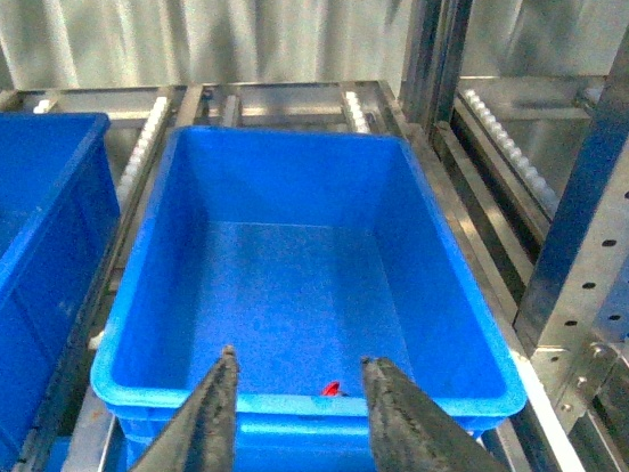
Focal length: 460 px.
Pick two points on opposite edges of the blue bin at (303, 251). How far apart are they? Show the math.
Real size ~ 33.7 cm
Edges: (117, 297), (490, 315)
Apparent size = sqrt((490 - 117)**2 + (315 - 297)**2) = 373 px
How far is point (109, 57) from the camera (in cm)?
128.9
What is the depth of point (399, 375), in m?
0.088
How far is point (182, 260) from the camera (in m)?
0.651
